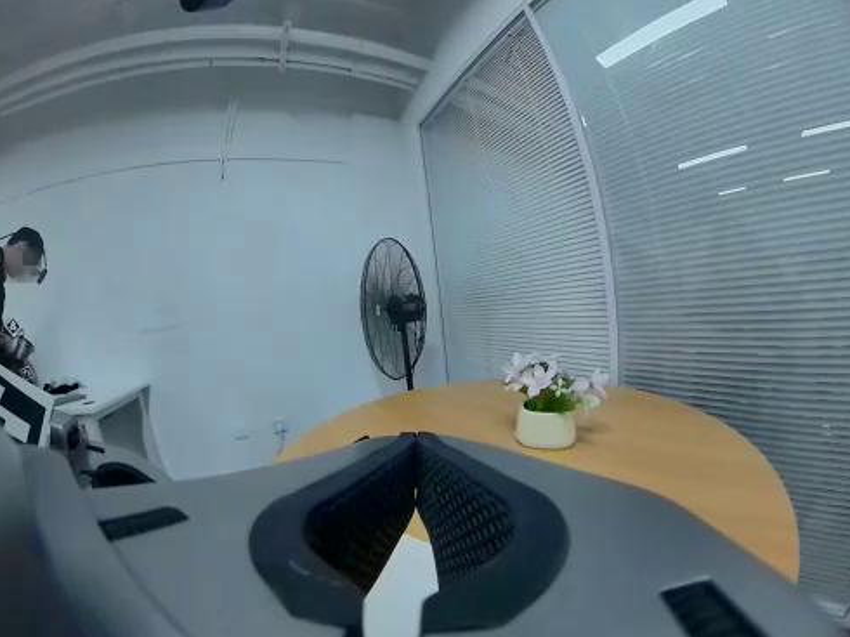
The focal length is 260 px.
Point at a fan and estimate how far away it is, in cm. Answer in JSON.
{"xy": [394, 304], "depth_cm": 143.2}
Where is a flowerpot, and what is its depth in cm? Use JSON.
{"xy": [536, 429], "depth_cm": 46.5}
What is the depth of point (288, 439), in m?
1.497
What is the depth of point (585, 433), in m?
0.479
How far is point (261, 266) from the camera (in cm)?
148.3
